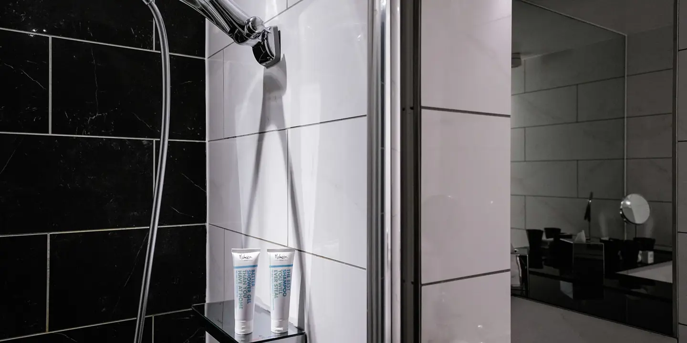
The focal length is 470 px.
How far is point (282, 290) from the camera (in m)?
0.811
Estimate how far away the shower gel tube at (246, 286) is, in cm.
83.6
